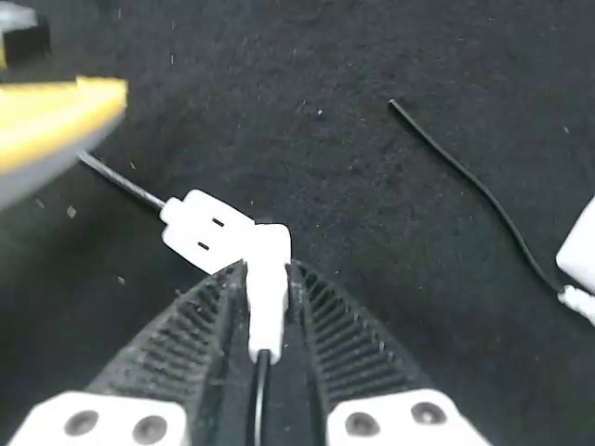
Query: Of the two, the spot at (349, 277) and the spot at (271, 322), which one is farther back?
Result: The spot at (349, 277) is the more distant one.
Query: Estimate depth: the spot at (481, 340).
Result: The camera is 19.9 cm from the spot at (481, 340).
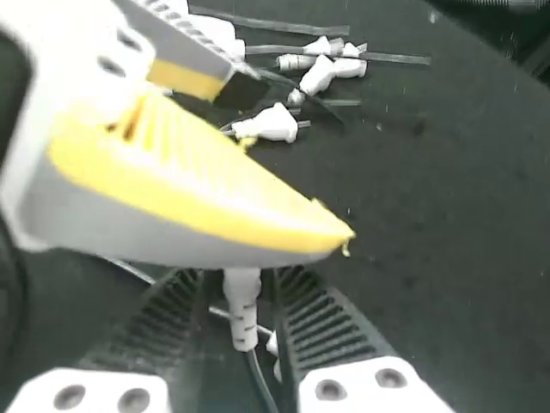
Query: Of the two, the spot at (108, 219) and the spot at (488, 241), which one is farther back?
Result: The spot at (488, 241) is the more distant one.
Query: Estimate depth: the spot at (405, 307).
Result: The camera is 20.8 cm from the spot at (405, 307).
